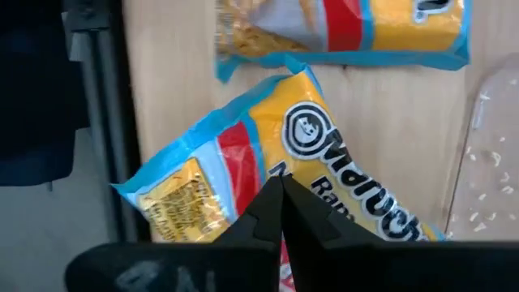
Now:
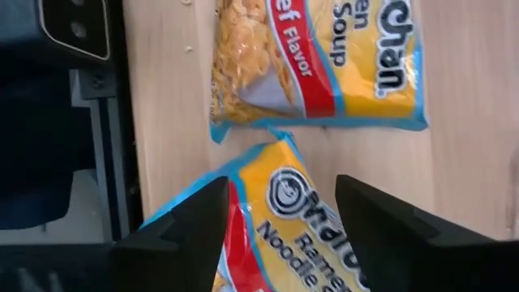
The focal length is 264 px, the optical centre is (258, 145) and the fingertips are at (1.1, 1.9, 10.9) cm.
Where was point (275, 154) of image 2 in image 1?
[292, 88]
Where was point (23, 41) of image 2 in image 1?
out of view
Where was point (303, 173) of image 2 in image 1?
[325, 109]
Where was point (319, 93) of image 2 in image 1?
[346, 15]
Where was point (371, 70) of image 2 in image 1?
out of view
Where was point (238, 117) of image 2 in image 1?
[248, 49]
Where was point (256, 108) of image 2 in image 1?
[269, 36]
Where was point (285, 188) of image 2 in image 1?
[304, 125]
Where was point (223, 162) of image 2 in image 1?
[231, 99]
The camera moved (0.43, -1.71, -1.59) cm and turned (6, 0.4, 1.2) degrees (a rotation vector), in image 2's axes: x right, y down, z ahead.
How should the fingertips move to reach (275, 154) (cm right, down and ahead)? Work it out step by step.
Match in image 1: (292, 88)
Lens distortion: small
Corrected for the turn = (292, 88) rotated by (-6, -0.4, -1.2) degrees = (289, 116)
Disparity in y = 116 - 154 = -38 px
Pixels from centre = 116 - 145 = -29 px
Depth = (focal length × move down - pixels from centre × move ahead) / disparity = (264 × (-1.71) - (-29) × (-1.59)) / (-38) = (-451.44 - 46.11) / (-38) = -497.55 / (-38) = 13.1 cm
Right of the camera = (x - centre x) × depth / focal length = (275 - 258) × 13.1 / 264 = 0.8 cm
Down from the camera = (y - centre y) × depth / focal length = (154 - 145) × 13.1 / 264 = 0.4 cm
Offset = (right, down, depth) - fingertips = (0.8, 0.4, 13.1) - (1.1, 1.9, 10.9) = (-0.3, -1.5, 2.2) cm
Between the fingers? no
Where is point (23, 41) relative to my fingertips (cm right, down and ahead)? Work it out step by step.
Match in image 1: out of view, so can't triangulate
Depth ≈ 12.2 cm
Right of the camera ≈ -11.0 cm
Down from the camera ≈ -4.9 cm
Offset = (right, down, depth) - fingertips = (-11.0, -4.9, 12.2) - (1.1, 1.9, 10.9) = (-12.1, -6.8, 1.3) cm
Between the fingers? no
